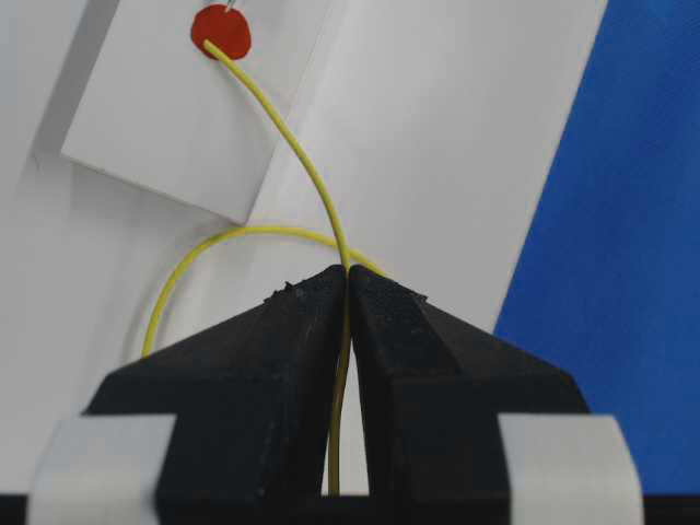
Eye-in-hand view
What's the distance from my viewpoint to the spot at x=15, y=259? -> Approximately 20.3 centimeters.
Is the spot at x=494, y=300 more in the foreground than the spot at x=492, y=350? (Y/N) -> N.
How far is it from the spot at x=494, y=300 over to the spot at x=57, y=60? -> Approximately 15.5 centimeters.
